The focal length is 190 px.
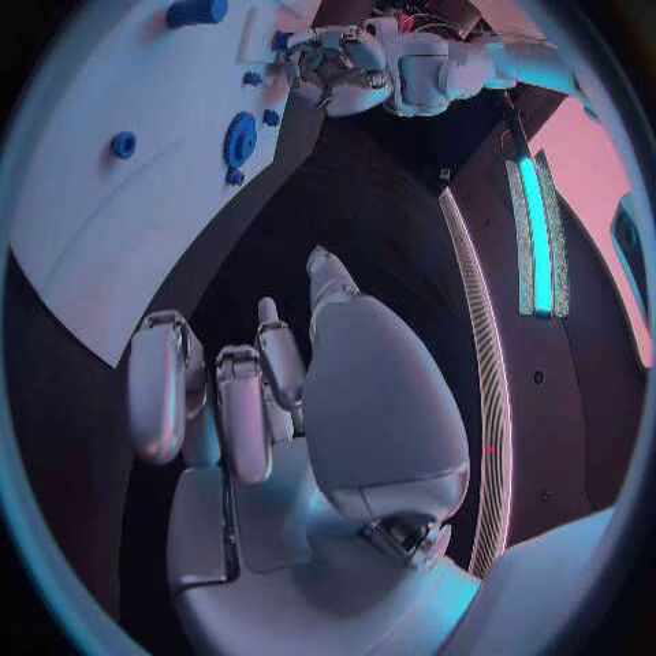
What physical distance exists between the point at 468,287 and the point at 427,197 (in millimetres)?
1037

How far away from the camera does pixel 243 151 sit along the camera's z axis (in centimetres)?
17.8

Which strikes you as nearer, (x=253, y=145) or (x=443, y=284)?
(x=253, y=145)

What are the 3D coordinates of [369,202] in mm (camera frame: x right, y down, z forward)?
(330, -699, 1152)

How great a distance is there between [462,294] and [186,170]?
1.698 m

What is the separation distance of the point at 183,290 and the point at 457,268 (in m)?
1.851

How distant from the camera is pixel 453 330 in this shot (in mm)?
1026

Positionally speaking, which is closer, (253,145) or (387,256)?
(253,145)

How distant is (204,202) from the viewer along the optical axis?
18.3 centimetres

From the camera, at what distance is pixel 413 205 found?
4.729 ft

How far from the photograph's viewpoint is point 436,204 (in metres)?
1.773

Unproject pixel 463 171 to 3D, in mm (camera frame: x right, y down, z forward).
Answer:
(1826, -1617, 1624)

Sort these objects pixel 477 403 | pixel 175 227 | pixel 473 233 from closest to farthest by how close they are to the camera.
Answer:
pixel 175 227 < pixel 477 403 < pixel 473 233

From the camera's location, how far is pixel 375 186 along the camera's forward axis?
1284 millimetres

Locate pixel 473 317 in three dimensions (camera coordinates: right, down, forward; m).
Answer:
(1.158, -0.062, 1.132)

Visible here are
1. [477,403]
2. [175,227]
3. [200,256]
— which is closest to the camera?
[175,227]

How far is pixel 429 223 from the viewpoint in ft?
4.726

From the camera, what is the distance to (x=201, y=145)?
128 millimetres

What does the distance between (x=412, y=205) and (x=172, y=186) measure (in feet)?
5.913

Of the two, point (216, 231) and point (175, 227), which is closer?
point (175, 227)

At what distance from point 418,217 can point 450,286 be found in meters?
0.572

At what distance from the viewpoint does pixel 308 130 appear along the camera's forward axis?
437 mm

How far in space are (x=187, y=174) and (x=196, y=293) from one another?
0.174 meters
